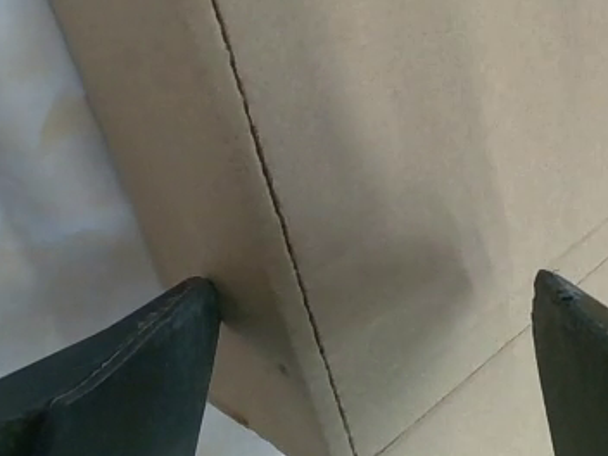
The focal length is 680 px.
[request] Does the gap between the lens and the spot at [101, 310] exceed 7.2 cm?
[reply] Yes
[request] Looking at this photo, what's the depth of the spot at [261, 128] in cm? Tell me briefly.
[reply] Approximately 11.6 cm.
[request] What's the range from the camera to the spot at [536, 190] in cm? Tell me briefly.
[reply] Roughly 16.2 cm.
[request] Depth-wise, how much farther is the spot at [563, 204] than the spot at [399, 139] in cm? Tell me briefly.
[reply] Around 3.6 cm, I think.
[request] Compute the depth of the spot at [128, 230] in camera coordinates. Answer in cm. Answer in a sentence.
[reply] It's roughly 17.0 cm from the lens.
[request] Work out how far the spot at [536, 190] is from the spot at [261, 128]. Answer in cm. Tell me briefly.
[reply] Estimated: 8.0 cm.
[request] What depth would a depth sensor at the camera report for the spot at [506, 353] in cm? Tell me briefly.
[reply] Close to 16.5 cm.
